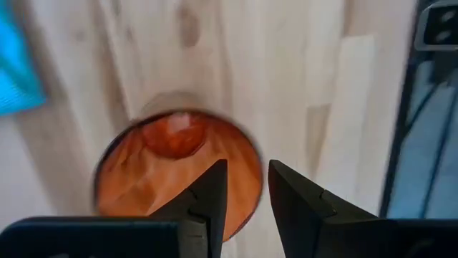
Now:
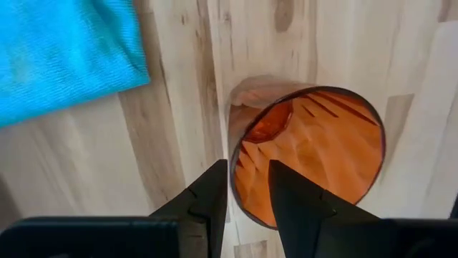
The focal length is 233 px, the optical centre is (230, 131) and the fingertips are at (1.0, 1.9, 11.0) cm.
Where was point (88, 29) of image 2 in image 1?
out of view
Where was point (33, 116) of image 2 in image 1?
out of view
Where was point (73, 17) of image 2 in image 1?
out of view
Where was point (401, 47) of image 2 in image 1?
[312, 61]
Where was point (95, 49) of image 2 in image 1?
out of view
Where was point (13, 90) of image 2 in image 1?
out of view
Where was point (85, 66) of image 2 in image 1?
out of view
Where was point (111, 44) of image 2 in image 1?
out of view
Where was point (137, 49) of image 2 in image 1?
[22, 69]
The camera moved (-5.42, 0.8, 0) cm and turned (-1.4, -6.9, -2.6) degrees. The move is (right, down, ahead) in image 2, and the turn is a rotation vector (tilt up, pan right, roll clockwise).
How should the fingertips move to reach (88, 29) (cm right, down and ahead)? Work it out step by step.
Same point in image 1: out of view, so can't triangulate
Depth ≈ 17.0 cm
Right of the camera ≈ -10.5 cm
Down from the camera ≈ -7.6 cm
From the fingertips = (right, down, depth) − fingertips = (-10.5, -7.6, 17.0) − (1.0, 1.9, 11.0) = (-11.5, -9.5, 6.0) cm
If I closed now, would that point be between the fingertips? no
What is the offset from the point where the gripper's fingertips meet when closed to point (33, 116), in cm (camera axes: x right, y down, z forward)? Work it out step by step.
Same point in image 1: out of view, so can't triangulate
Depth ≈ 18.7 cm
Right of the camera ≈ -16.1 cm
Down from the camera ≈ -1.2 cm
From the fingertips = (right, down, depth) − fingertips = (-16.1, -1.2, 18.7) − (1.0, 1.9, 11.0) = (-17.1, -3.1, 7.7) cm
If I closed now, would that point be between the fingertips? no
